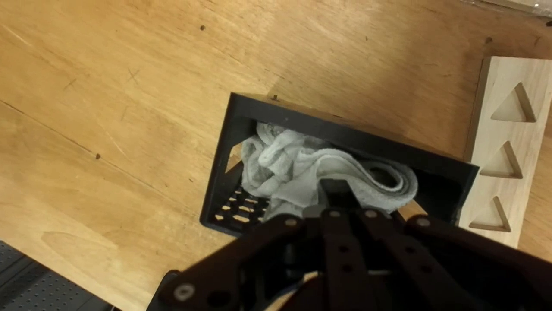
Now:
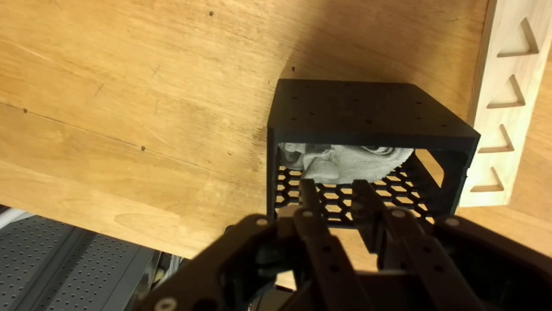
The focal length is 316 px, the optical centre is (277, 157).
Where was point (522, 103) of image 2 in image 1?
[519, 176]
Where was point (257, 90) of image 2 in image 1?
hidden
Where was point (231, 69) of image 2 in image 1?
[211, 87]
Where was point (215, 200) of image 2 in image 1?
[162, 234]
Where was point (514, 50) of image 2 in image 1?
[508, 116]
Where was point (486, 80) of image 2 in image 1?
[479, 142]
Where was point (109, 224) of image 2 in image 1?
[34, 242]
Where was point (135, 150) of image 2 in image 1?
[89, 156]
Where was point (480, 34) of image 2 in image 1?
[473, 94]
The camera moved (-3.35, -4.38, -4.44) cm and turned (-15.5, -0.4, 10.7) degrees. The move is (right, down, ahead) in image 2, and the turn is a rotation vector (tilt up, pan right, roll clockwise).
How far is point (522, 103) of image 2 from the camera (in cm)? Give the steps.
In image 1: (519, 176)
Lens distortion: small
With the camera's turn undone = (519, 176) rotated by (15.5, 0.4, -10.7) degrees = (524, 41)
Parallax in y = 41 - 103 = -62 px
Pixels from centre = 41 - 157 = -116 px
Depth = (focal length * move down - pixels from centre * move ahead) / parallax = (316 * (-4.38) - (-116) * (-4.44)) / (-62) = (-1384.08 - 515.04) / (-62) = -1899.12 / (-62) = 30.6 cm
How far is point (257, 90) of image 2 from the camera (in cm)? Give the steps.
In image 1: hidden, so can't triangulate
Estimated depth: about 32.7 cm
